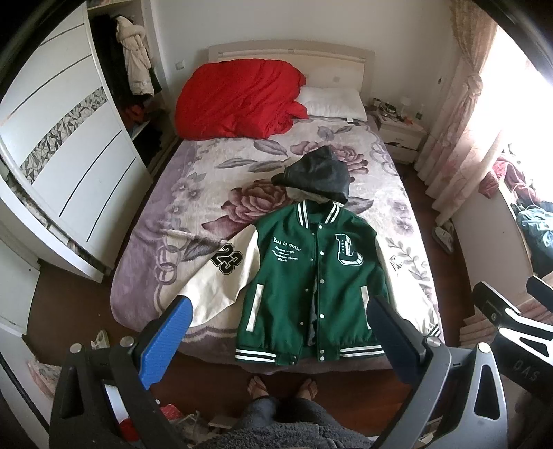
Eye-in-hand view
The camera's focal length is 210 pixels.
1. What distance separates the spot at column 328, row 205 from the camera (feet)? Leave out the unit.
3.3
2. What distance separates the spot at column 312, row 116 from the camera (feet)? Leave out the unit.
5.1
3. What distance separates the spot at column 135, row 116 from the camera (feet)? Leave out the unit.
4.9
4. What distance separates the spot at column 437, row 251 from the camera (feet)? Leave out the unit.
4.8
